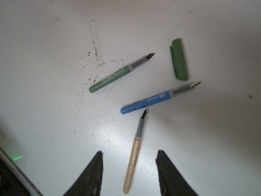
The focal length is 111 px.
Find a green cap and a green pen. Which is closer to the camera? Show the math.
Green cap: at (179, 59), depth ≈ 15.9 cm
Green pen: at (117, 75), depth ≈ 18.0 cm
Depths: 15.9 < 18.0
Closer to the camera: green cap
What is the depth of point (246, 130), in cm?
14.4
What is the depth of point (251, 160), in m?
0.14
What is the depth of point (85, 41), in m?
0.21
